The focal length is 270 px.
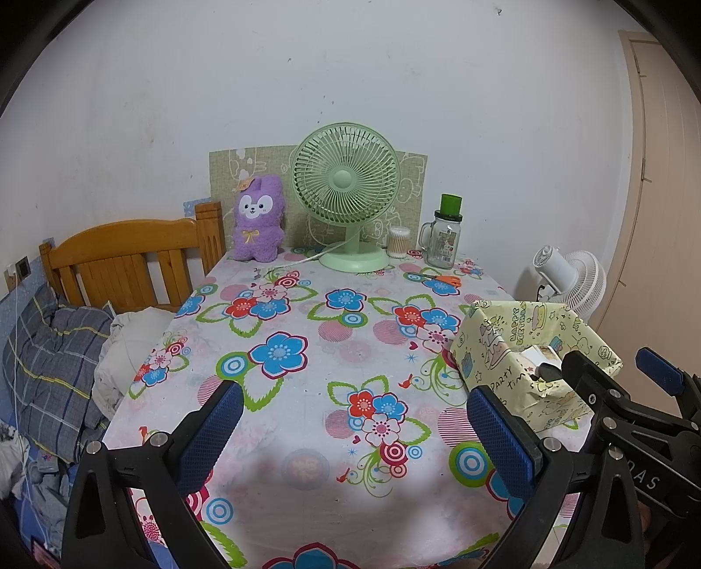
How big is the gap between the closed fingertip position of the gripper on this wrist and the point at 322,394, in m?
0.194

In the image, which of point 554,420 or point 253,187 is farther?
point 253,187

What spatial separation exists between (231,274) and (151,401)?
371 mm

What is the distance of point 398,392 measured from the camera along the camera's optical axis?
1.032ft

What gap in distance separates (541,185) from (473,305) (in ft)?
2.452

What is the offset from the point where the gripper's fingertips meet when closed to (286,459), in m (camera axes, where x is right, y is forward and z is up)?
(-0.066, 0.099, -0.116)

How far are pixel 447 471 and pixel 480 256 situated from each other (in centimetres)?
75.3

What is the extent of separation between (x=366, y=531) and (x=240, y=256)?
63.5cm

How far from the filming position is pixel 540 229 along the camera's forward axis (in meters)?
0.773

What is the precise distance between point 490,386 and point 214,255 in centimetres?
72.2

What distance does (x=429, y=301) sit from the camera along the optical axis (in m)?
0.512

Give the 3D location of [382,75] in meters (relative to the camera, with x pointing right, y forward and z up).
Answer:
(0.075, 0.510, 0.604)

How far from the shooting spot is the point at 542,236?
790mm

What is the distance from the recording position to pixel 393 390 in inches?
12.54

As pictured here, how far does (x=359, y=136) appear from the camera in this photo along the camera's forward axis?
42.9 centimetres

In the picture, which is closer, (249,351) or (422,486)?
(422,486)

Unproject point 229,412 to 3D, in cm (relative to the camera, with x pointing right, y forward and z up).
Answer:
(-4.8, 9.1, -4.2)

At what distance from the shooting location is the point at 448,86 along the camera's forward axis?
527 mm

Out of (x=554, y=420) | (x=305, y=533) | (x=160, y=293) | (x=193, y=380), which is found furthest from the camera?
(x=160, y=293)

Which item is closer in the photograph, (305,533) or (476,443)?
(305,533)

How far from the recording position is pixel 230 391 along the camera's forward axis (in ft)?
0.305

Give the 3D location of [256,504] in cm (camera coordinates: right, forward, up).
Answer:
(-8.7, 18.2, -17.9)

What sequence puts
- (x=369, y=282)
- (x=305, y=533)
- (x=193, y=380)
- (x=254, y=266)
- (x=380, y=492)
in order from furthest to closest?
1. (x=254, y=266)
2. (x=369, y=282)
3. (x=193, y=380)
4. (x=380, y=492)
5. (x=305, y=533)

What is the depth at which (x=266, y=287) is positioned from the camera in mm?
526

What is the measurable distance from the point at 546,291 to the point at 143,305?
1378 millimetres

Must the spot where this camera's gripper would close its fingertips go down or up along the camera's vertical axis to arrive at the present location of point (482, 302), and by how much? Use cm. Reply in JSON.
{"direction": "up", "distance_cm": 3.9}

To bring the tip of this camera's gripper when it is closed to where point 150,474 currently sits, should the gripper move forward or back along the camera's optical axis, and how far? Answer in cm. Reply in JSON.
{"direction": "back", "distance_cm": 8.5}
